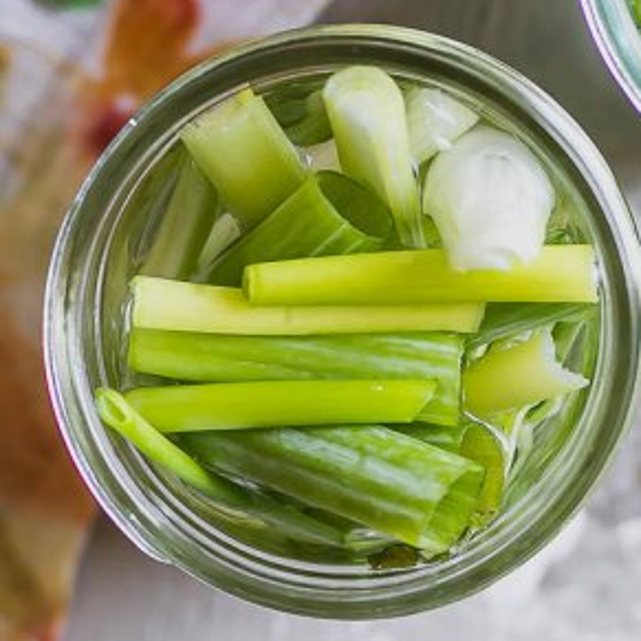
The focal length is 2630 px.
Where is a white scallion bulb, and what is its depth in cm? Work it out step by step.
Pixel: (490, 201)
Opposite edges: (476, 128), (501, 269)
Span in pixels = √((501 − 476)² + (269 − 128)²) = 143 px
Physical span ≈ 1.9 cm
Depth = focal length × physical span ÷ span in pixels = 2630 × 1.9 ÷ 143 = 34.9 cm
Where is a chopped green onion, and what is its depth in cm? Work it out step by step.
Pixel: (421, 280)
Opposite edges: (245, 285), (593, 276)
Span in pixels = √((593 − 245)² + (285 − 276)²) = 348 px
Physical span ≈ 4.6 cm
Depth = focal length × physical span ÷ span in pixels = 2630 × 4.6 ÷ 348 = 34.8 cm
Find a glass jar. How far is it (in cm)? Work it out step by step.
Pixel: (102, 327)
Opposite edges: (58, 406), (635, 238)
Span in pixels = √((635 − 58)² + (406 − 238)²) = 601 px
Physical span ≈ 8.3 cm
Depth = focal length × physical span ÷ span in pixels = 2630 × 8.3 ÷ 601 = 36.3 cm
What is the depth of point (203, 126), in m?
0.357
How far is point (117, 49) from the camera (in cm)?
40.7
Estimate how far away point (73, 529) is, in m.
0.408
